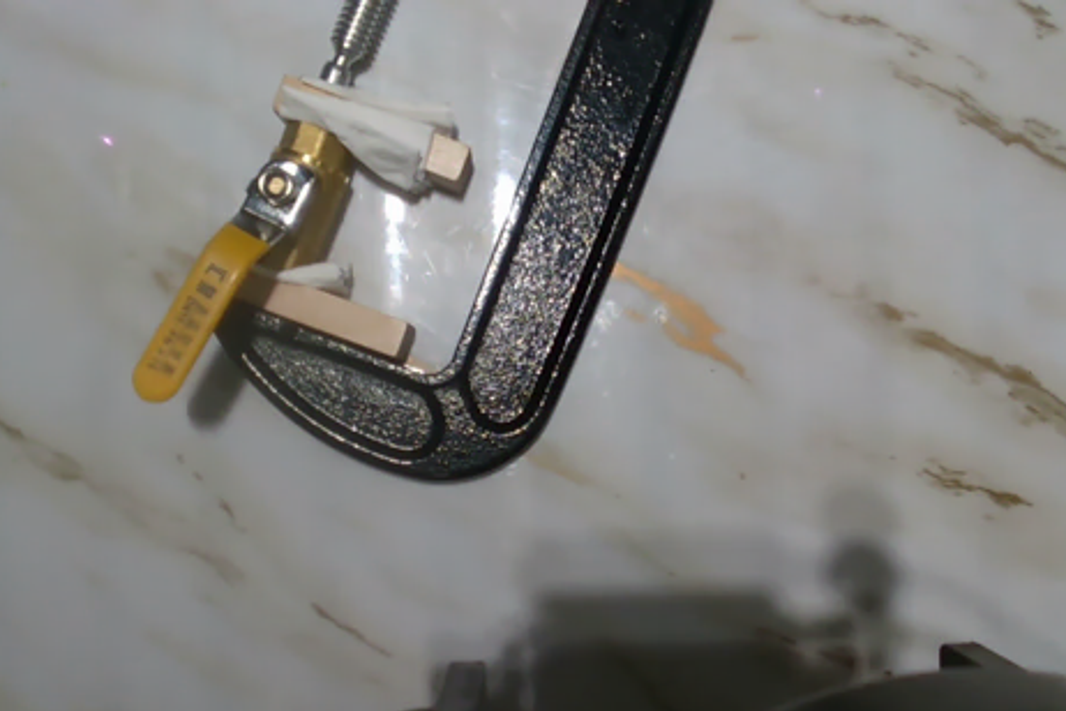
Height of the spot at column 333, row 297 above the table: 24 mm
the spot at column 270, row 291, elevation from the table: 25 mm
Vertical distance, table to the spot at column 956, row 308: 0 mm
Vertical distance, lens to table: 427 mm
